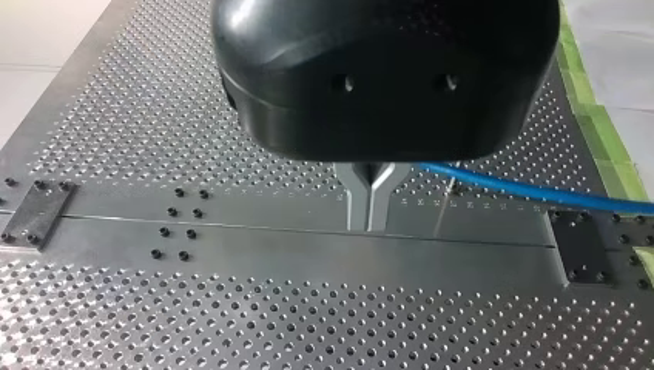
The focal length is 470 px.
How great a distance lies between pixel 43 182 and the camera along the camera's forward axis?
1.901 ft

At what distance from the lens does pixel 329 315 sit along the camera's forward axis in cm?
47.7

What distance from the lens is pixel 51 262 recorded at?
0.51 meters

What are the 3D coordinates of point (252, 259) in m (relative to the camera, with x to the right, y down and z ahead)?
(-0.089, 0.067, 0.518)

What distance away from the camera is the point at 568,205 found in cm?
57.5

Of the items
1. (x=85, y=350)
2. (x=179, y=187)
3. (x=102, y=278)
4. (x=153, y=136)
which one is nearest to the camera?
(x=85, y=350)

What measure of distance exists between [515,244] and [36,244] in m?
0.54

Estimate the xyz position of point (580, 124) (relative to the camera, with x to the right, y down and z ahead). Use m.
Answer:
(0.356, -0.108, 0.675)

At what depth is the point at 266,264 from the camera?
515mm

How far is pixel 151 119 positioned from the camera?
66.7 cm

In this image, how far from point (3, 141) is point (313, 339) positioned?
21.32 inches

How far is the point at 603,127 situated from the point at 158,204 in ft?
2.02

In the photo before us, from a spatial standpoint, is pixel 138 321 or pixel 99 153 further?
pixel 99 153

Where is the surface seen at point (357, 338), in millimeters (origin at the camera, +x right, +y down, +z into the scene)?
(24, 137, 461)

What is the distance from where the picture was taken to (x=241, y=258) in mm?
519

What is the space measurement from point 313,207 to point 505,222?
229mm

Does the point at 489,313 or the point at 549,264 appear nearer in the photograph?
the point at 489,313

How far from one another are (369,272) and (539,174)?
0.27m

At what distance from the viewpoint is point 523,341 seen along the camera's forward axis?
463 mm

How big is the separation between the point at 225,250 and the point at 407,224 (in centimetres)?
21.3

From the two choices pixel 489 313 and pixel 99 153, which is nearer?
pixel 489 313

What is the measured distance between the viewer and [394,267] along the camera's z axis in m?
0.52

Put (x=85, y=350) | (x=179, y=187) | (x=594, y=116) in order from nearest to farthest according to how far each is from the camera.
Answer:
1. (x=85, y=350)
2. (x=179, y=187)
3. (x=594, y=116)
